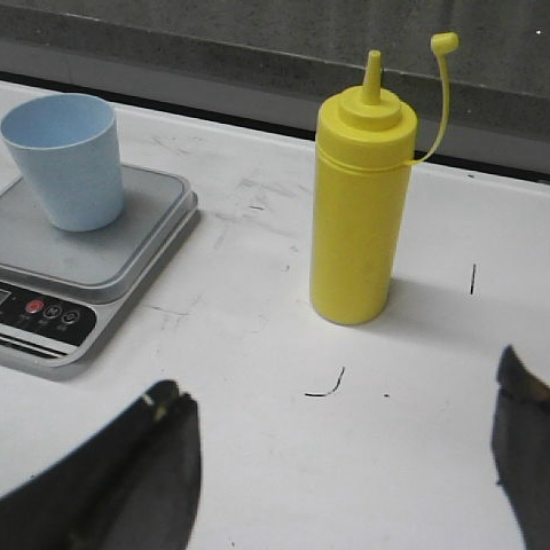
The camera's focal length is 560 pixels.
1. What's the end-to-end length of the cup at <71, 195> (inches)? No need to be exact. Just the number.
4
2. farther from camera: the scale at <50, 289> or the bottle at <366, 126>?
scale
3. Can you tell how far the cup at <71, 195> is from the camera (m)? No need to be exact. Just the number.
0.40
